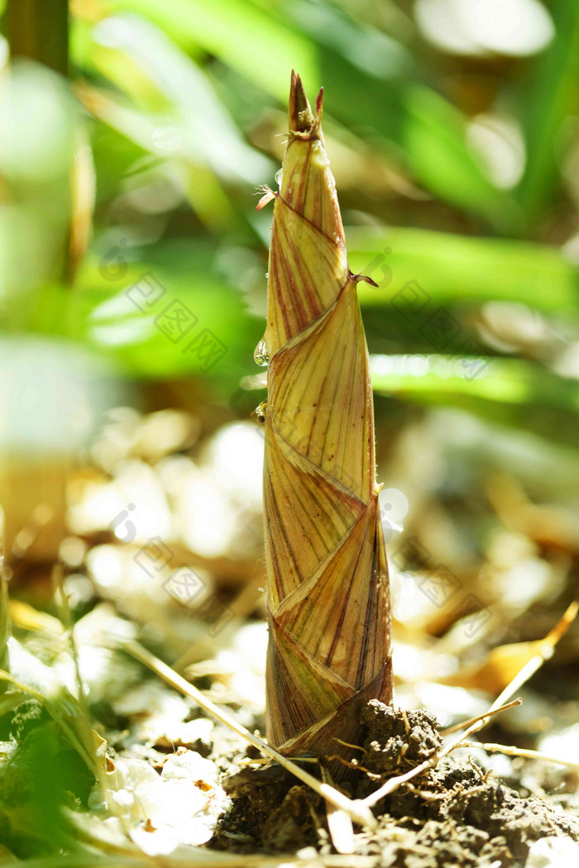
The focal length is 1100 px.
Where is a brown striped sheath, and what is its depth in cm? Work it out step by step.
Position in the image: (318, 469)
Edge pixels: (293, 73), (334, 776)
Span in the image = sqrt((334 - 293)**2 + (776 - 73)**2) = 704 px
Physical span ~ 15.0 cm
Distance = focal length * physical span / span in the image = 1100 * 15.0 / 704 = 23.4 cm
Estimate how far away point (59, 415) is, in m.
0.292
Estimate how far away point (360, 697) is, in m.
0.244
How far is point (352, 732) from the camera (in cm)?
24.4
